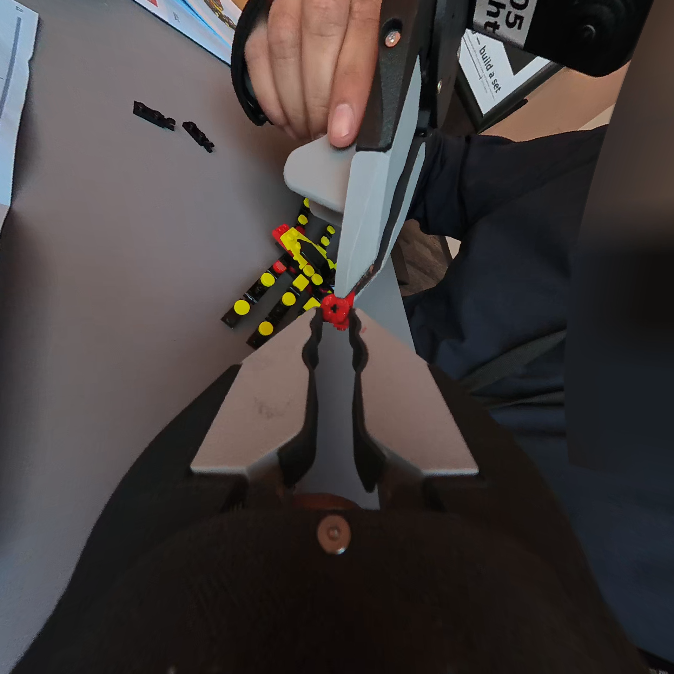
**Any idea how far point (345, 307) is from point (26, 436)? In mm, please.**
~128 millimeters.

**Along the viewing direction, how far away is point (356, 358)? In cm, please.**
~10.9 centimeters.

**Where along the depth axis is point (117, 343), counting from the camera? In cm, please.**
~11.9 centimeters.

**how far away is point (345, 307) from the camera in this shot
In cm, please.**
~14.5 centimeters.

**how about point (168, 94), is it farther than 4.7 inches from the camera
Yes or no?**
Yes.

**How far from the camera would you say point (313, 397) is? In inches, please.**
~3.3 inches.

